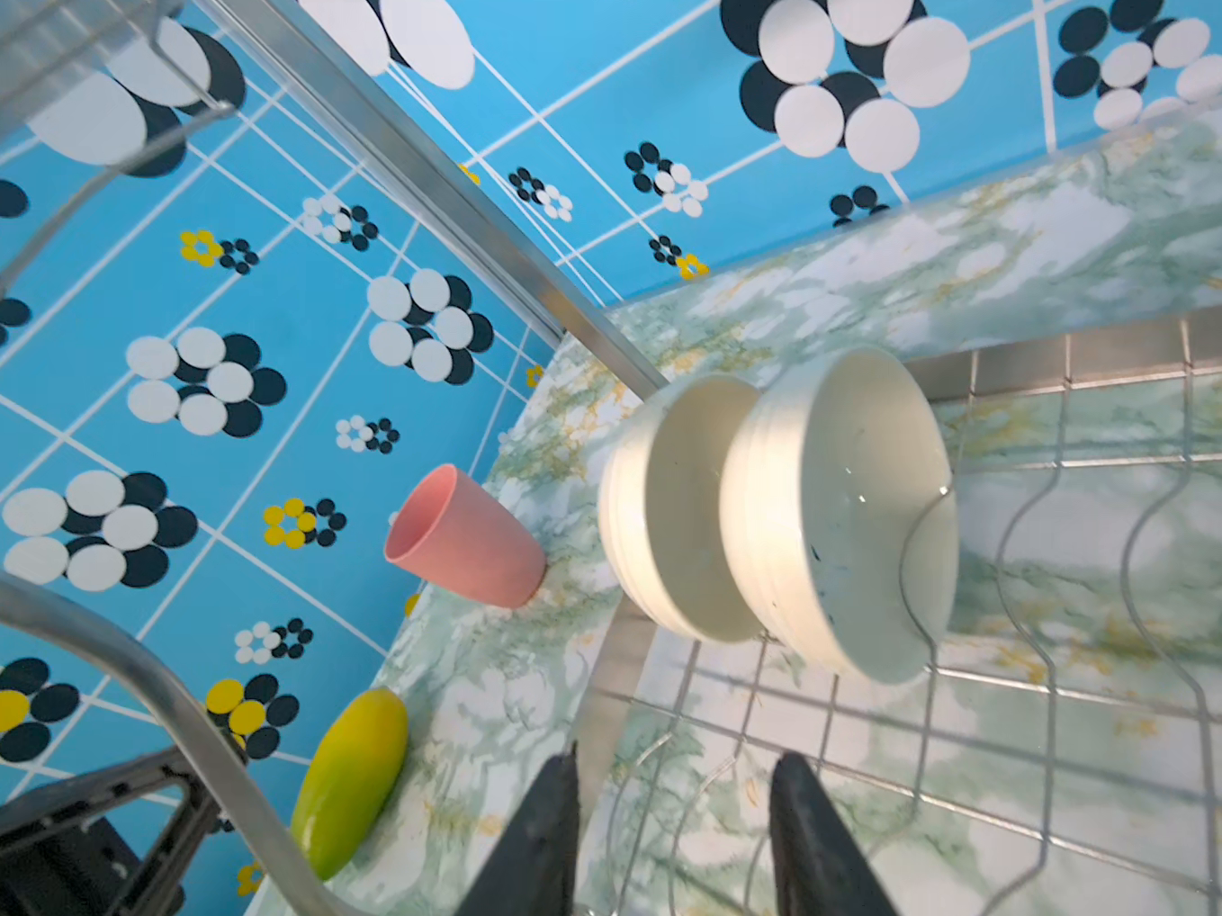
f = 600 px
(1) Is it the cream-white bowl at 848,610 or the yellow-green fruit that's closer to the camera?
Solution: the cream-white bowl
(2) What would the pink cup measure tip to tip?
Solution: 0.127 meters
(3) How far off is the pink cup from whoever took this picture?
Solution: 0.440 meters
